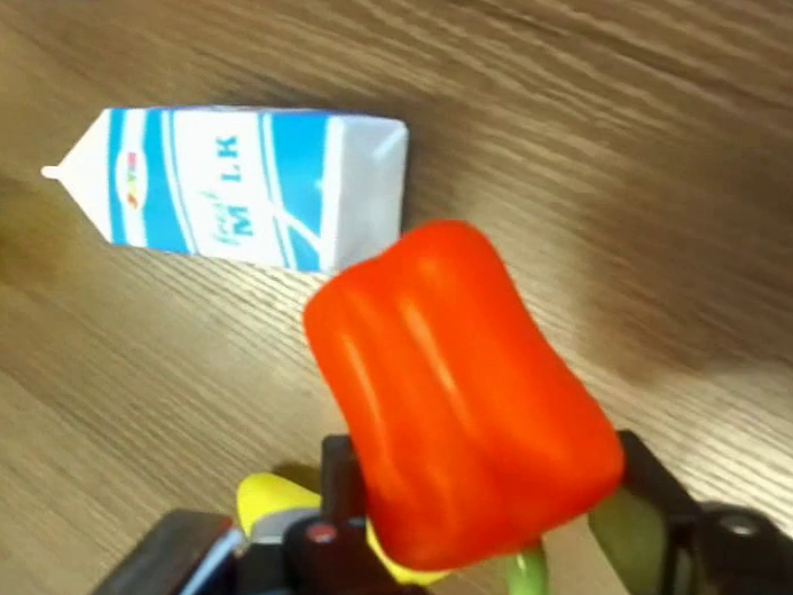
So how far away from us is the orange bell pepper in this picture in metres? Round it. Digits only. 0.14
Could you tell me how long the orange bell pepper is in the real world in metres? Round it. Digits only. 0.06
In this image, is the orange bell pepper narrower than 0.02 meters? No
